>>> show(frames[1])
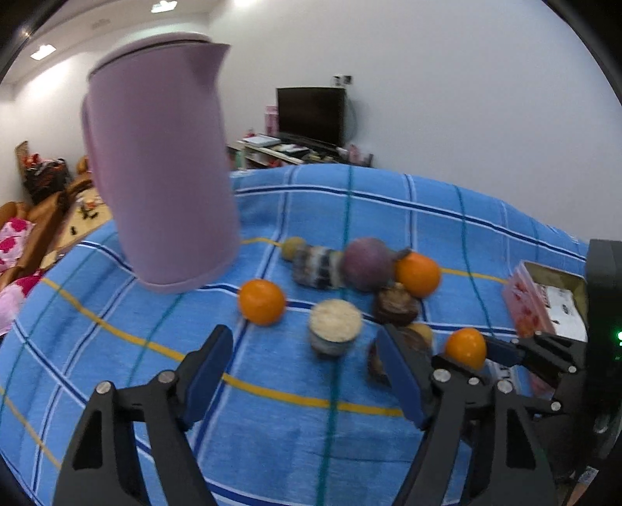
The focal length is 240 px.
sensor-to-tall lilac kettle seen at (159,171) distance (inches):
6.0
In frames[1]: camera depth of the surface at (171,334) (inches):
6.9
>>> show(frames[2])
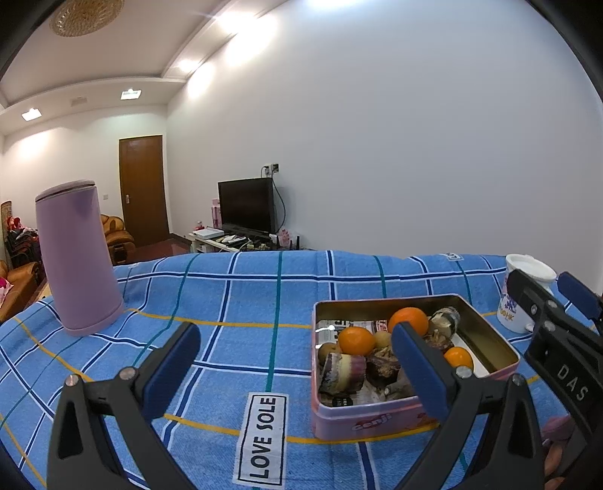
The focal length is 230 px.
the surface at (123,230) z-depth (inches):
111.1
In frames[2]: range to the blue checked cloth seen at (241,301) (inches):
12.9
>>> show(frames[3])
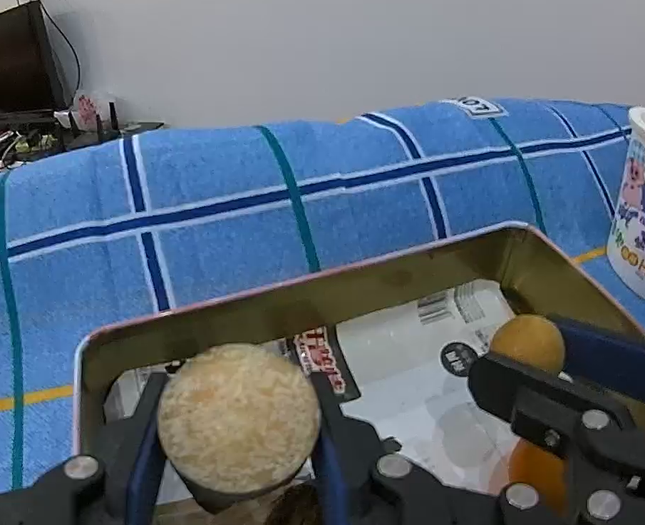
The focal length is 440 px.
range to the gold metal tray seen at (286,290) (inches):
6.4
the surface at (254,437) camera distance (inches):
3.4
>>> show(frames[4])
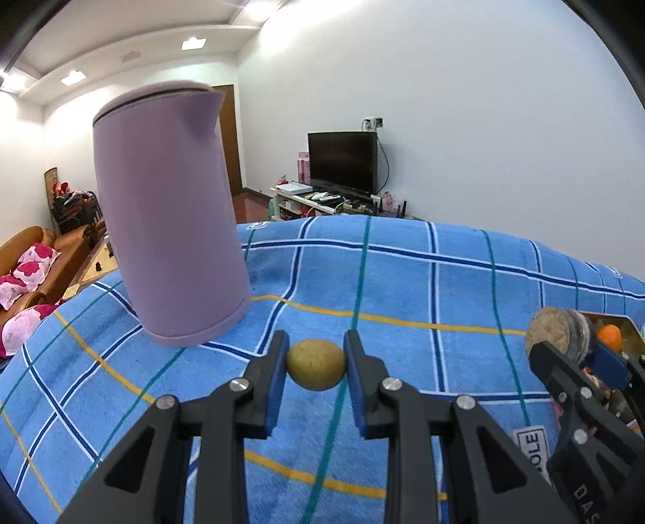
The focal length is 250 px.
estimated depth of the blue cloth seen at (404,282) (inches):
9.8
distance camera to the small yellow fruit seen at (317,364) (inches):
3.9
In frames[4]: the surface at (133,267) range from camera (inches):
6.7
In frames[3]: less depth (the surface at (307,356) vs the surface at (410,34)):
surface at (307,356)
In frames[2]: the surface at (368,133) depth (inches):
47.6
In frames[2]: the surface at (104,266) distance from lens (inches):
10.9
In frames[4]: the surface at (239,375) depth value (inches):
7.1
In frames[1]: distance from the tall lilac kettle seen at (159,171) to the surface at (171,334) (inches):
5.3
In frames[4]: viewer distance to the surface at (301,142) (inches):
91.1
